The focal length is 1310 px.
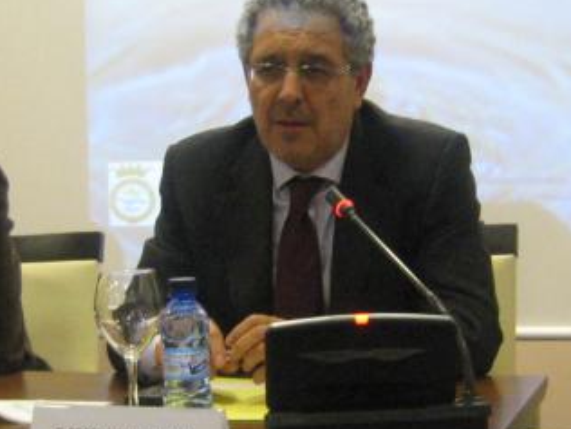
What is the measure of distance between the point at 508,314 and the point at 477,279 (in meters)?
0.43

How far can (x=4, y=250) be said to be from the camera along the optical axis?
250cm

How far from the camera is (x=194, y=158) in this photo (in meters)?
2.39

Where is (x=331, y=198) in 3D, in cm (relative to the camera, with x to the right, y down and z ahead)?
(7, -3, 208)

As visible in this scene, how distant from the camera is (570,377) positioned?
3.89 m

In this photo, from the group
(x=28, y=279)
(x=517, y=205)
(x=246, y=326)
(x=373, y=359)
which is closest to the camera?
(x=373, y=359)

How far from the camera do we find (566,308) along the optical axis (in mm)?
3944

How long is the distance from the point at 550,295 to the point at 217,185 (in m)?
1.88

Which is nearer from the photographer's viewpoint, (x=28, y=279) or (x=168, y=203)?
(x=168, y=203)

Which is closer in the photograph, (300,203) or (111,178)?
(300,203)

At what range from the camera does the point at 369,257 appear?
7.25 feet

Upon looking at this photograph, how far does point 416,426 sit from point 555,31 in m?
2.61

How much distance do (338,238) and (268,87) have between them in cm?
28

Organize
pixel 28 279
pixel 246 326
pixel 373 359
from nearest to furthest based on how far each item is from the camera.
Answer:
pixel 373 359 → pixel 246 326 → pixel 28 279

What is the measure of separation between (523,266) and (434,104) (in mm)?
566

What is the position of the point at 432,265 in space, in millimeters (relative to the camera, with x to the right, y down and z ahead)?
(251, 86, 2221)

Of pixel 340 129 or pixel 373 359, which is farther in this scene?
pixel 340 129

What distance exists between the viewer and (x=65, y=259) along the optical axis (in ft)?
9.44

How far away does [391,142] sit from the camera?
2.32 metres

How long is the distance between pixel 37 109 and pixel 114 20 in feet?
1.29

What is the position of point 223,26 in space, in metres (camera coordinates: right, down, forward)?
(-0.20, -0.59, 4.17)

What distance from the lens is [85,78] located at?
14.1 ft

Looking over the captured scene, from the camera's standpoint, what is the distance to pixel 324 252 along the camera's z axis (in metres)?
2.27
